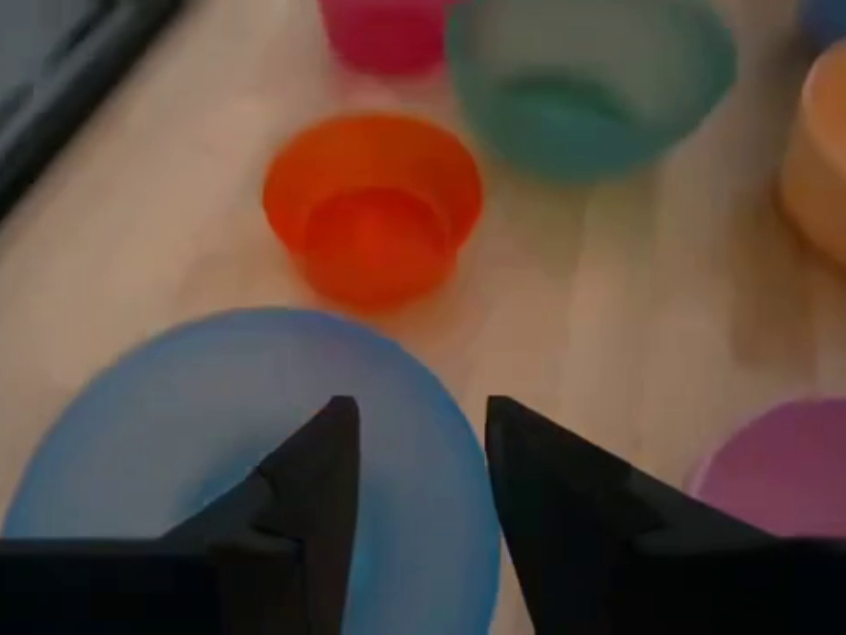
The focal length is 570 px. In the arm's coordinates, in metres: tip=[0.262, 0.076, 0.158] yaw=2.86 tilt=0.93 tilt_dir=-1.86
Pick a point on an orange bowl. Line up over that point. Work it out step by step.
Orange bowl: at (374, 182)
Spot straight below the gripper: (402, 574)
Gap right in the picture ≈ -0.011 m
Gap up in the picture ≈ 0.223 m
Picture right, in the arm's axes = (cos(yaw), sin(yaw)) = (cos(2.86), sin(2.86)) = (-0.961, 0.278)
Picture up, in the arm's axes = (-sin(yaw), cos(yaw)) = (-0.278, -0.961)
Move = gap right × picture right + gap up × picture up = -0.011 × (-0.961, 0.278) + 0.223 × (-0.278, -0.961) = (-0.051, -0.217) m
New position = tip + move = (0.262, 0.076) + (-0.051, -0.217) = (0.211, -0.141) m
Length of the move = √((-0.051)² + (-0.217)²) = 0.223 m
Lined up to begin with (within 0.02 m)? 0.223 ≥ 0.02, so no
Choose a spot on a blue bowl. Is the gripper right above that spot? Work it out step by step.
Blue bowl: at (170, 425)
Spot straight below the gripper: (402, 574)
Gap right in the picture ≈ -0.089 m
Gap up in the picture ≈ 0.042 m
Picture right, in the arm's axes = (cos(yaw), sin(yaw)) = (cos(2.86), sin(2.86)) = (-0.961, 0.278)
Picture up, in the arm's axes = (-sin(yaw), cos(yaw)) = (-0.278, -0.961)
Move = gap right × picture right + gap up × picture up = -0.089 × (-0.961, 0.278) + 0.042 × (-0.278, -0.961) = (0.074, -0.065) m
New position = tip + move = (0.262, 0.076) + (0.074, -0.065) = (0.336, 0.011) m
Length of the move = √(0.074² + (-0.065)²) = 0.098 m
Lined up (within 0.02 m)? 0.098 ≥ 0.02, so no
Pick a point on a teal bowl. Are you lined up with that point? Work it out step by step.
Teal bowl: at (593, 78)
Spot straight below the gripper: (402, 574)
Gap right in the picture ≈ 0.139 m
Gap up in the picture ≈ 0.310 m
Picture right, in the arm's axes = (cos(yaw), sin(yaw)) = (cos(2.86), sin(2.86)) = (-0.961, 0.278)
Picture up, in the arm's axes = (-sin(yaw), cos(yaw)) = (-0.278, -0.961)
Move = gap right × picture right + gap up × picture up = 0.139 × (-0.961, 0.278) + 0.310 × (-0.278, -0.961) = (-0.220, -0.259) m
New position = tip + move = (0.262, 0.076) + (-0.220, -0.259) = (0.042, -0.183) m
Length of the move = √((-0.220)² + (-0.259)²) = 0.340 m
Lined up (within 0.02 m)? 0.340 ≥ 0.02, so no
